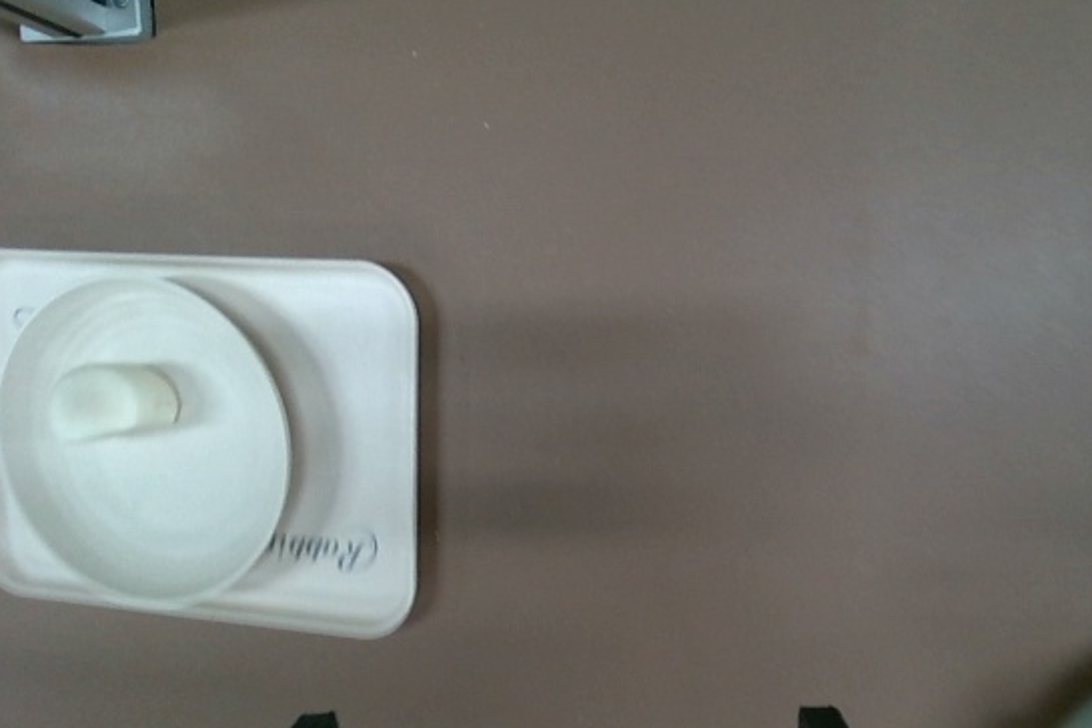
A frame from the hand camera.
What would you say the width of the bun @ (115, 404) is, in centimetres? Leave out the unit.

4.0

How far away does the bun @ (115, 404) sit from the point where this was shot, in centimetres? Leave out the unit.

44.0

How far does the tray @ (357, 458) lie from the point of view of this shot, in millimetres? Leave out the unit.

460

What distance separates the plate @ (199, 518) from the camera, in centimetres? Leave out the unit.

48.6

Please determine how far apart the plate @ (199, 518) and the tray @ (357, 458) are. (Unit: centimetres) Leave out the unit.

11.9

